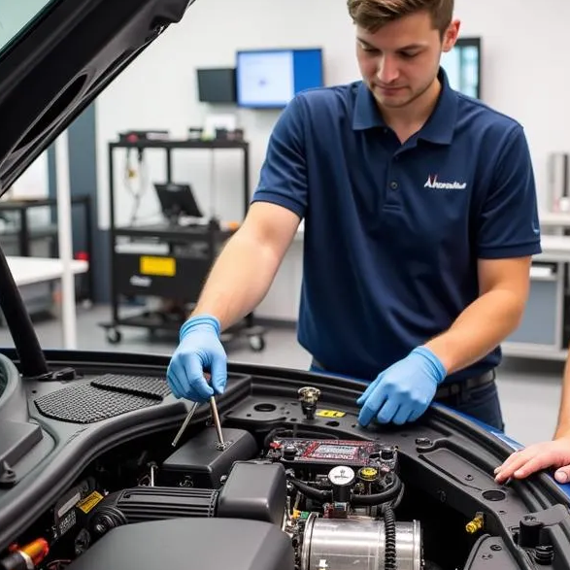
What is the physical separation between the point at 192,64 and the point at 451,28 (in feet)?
19.6

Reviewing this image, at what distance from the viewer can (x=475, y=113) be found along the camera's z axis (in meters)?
2.11

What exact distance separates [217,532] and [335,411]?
2.23 ft

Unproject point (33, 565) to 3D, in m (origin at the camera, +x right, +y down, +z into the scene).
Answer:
(-0.30, 0.33, 1.03)

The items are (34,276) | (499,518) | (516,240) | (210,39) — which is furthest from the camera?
(210,39)

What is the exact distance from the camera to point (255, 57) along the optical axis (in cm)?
719

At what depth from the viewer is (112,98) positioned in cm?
808

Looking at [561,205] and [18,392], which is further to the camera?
[561,205]

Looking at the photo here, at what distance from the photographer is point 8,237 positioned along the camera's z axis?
806cm

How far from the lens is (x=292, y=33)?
7226mm

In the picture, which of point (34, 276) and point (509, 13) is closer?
point (34, 276)

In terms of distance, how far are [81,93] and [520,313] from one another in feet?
3.57

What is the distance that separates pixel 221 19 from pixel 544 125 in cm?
284

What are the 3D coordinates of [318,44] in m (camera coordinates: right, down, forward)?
(0.28, -1.93, 7.14)

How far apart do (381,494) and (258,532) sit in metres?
0.38

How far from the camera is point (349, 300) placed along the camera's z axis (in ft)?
6.93

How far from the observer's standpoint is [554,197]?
6371 mm

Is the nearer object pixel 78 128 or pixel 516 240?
pixel 516 240

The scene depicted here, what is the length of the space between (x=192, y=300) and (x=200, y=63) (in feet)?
7.33

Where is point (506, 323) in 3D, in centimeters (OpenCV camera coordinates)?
(50, 9, 195)

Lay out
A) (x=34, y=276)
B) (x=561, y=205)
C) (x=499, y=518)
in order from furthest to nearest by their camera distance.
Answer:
(x=561, y=205) → (x=34, y=276) → (x=499, y=518)

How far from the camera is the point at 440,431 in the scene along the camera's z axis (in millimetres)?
1605

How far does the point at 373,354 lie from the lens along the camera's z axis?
6.83 feet
